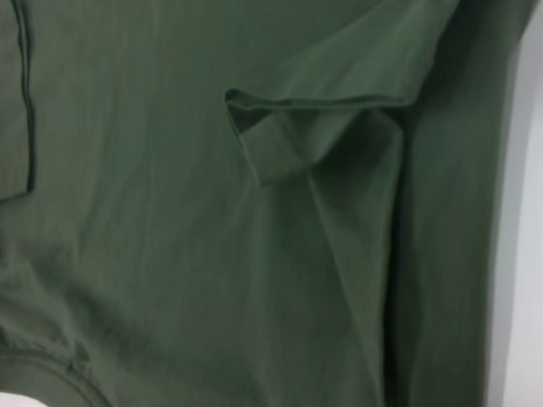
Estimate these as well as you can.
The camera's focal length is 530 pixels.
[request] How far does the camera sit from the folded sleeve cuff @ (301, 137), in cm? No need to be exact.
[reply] Approximately 26cm.
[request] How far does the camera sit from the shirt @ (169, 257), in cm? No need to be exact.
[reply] Approximately 30cm.
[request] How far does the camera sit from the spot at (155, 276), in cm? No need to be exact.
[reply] Approximately 30cm.
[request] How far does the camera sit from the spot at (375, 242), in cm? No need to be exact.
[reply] Approximately 23cm.
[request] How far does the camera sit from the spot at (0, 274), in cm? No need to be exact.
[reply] Approximately 38cm.
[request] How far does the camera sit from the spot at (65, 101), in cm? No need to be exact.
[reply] Approximately 38cm.
